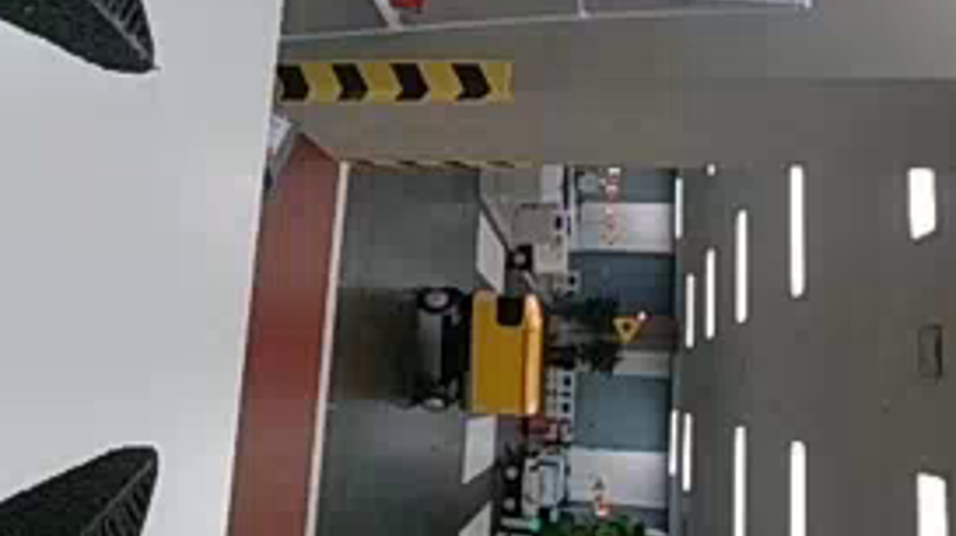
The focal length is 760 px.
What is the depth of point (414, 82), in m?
2.315
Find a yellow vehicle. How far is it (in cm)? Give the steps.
Location: (478, 327)
Edges: (475, 413), (483, 294)
Size in the image = √((483 - 475)² + (413 - 294)²) = 119 px
Physical size ≈ 71.7 cm
Distance = focal length × physical size / size in the image = 760 × 71.7 / 119 = 457.9 cm
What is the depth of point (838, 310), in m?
5.236
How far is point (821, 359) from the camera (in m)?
5.628
